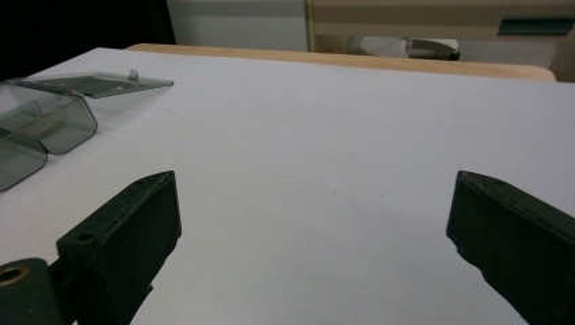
**Question:** If I'm looking through this camera, how far away is the spot at pixel (201, 106) (cm)?
**Answer:** 36.7 cm.

**Question:** How far back from the lens is the spot at pixel (507, 90) (cm)?
**Answer:** 31.3 cm.

**Question:** Looking at this photo, would you say the spot at pixel (411, 118) is nearer to the camera than the spot at pixel (423, 233)? (Y/N)
**Answer:** N.

**Question:** Please compare the spot at pixel (225, 240) and the spot at pixel (132, 80) and say which is nearer to the camera.
**Answer:** The spot at pixel (225, 240).

**Question:** How far back from the lens is the spot at pixel (190, 197) (cm)?
**Answer:** 24.2 cm.

